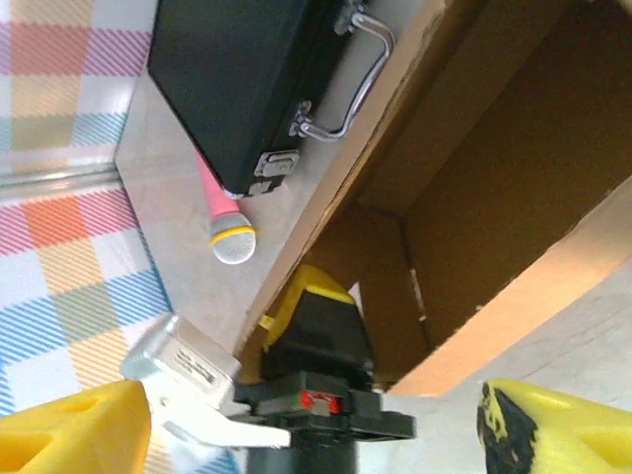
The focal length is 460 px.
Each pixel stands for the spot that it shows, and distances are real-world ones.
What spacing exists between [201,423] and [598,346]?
8.82 inches

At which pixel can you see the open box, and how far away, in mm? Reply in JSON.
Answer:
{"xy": [500, 179], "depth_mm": 255}

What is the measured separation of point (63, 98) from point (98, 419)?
0.715 m

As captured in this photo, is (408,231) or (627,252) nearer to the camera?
(627,252)

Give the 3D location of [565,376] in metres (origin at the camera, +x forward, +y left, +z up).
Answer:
(0.288, -0.153, -0.086)

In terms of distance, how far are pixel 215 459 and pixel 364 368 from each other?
0.623 meters

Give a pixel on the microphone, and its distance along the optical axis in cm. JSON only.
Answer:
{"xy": [225, 222], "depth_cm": 49.6}

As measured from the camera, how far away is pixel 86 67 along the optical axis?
24.78 inches

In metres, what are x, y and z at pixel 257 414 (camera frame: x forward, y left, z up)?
(0.226, 0.028, -0.086)

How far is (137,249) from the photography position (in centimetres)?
85.3

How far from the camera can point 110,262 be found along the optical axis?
81.6 cm

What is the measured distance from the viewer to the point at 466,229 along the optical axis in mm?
274

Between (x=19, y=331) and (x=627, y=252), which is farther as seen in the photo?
(x=19, y=331)

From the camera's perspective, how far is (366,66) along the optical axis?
35.0 cm

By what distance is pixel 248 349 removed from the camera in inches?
9.84

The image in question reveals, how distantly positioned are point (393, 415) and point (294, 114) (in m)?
0.246

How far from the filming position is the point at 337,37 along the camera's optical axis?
33.3 centimetres

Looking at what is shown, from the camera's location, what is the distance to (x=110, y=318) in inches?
30.51

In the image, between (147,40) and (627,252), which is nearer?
(627,252)
